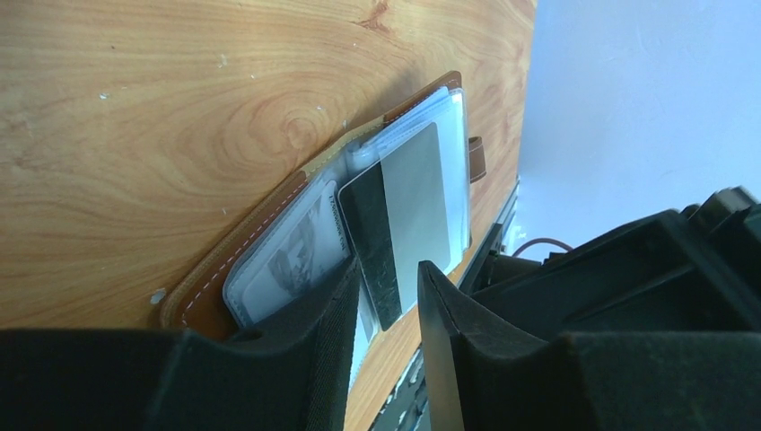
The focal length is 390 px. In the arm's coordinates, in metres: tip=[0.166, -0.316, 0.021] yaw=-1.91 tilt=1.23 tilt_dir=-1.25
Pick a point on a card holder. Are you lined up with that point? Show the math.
Card holder: pixel (194, 309)
Where the gripper would land, going straight down: (368, 264)
Gap right in the picture ≈ -0.071 m
Gap up in the picture ≈ 0.013 m (as if seen from straight overhead; perspective puts the point's pixel below the landing spot)
Picture right, in the arm's axes = (cos(yaw), sin(yaw)) = (cos(-1.91), sin(-1.91)) = (-0.333, -0.943)
Picture up, in the arm's axes = (-sin(yaw), cos(yaw)) = (0.943, -0.333)
Move = gap right · picture right + gap up · picture up = -0.071 · (-0.333, -0.943) + 0.013 · (0.943, -0.333) = (0.036, 0.063) m
Goal = tip + move = (0.166, -0.316) + (0.036, 0.063) = (0.202, -0.253) m
Length of the move = √(0.036² + 0.063²) = 0.073 m
Lined up (within 0.02 m)? 0.073 ≥ 0.02, so no
